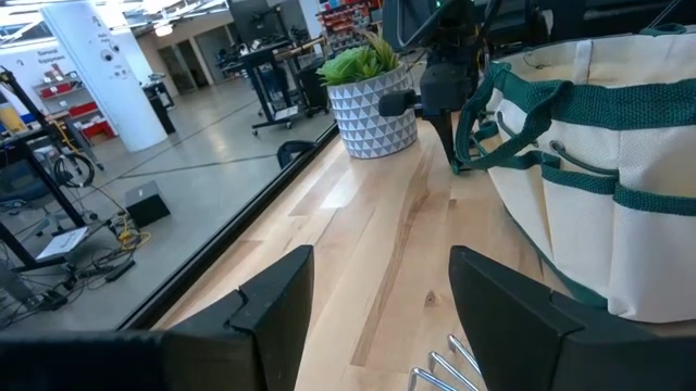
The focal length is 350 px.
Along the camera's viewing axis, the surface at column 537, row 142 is 0.7 ft out.
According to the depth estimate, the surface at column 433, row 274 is 1.0 ft from the camera.
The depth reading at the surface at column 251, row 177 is 10.6 ft.
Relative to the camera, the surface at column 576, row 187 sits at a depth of 0.6 ft.
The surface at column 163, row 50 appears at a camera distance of 17.3 ft.
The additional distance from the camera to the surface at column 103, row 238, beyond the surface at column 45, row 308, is 2.4 ft.
